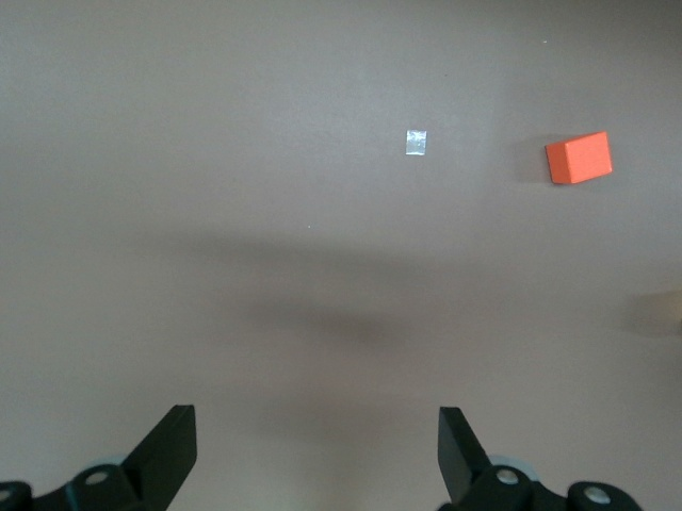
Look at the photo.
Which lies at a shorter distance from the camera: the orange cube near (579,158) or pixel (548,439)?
The orange cube near (579,158).

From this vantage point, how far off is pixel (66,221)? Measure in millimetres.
About 539 millimetres.

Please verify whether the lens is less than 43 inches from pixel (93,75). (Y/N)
Y.

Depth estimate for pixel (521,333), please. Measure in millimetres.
About 570 millimetres.

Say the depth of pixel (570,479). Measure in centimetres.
About 61.7 centimetres.

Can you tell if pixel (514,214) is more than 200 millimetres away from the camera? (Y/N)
Y.

